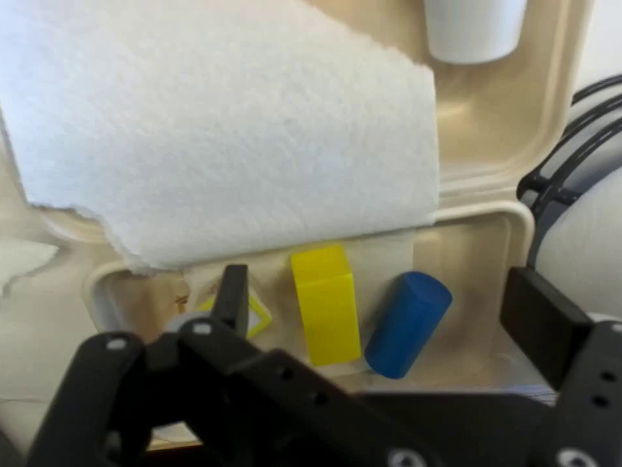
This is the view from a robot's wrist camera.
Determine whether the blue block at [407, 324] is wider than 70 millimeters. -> No
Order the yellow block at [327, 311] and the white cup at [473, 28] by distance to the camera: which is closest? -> white cup
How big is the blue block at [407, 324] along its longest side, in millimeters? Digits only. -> 66
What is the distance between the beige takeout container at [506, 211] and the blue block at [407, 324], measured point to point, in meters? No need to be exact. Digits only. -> 0.08
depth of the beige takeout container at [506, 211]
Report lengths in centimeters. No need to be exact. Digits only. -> 23
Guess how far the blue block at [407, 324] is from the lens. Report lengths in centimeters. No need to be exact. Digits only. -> 26
